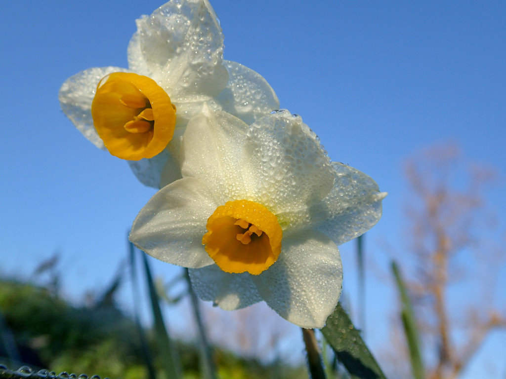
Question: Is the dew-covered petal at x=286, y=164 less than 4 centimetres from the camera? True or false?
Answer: False.

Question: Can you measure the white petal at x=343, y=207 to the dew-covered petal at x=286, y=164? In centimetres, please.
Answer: About 1.1 centimetres.

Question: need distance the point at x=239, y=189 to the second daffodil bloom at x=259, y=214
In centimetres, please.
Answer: About 0.7 centimetres.

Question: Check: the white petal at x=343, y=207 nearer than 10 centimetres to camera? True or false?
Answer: True.

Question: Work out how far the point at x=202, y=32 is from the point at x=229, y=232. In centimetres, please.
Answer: About 3.3 centimetres.

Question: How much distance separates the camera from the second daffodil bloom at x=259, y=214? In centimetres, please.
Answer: About 6.7 centimetres.

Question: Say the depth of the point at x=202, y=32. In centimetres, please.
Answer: About 7.5 centimetres.

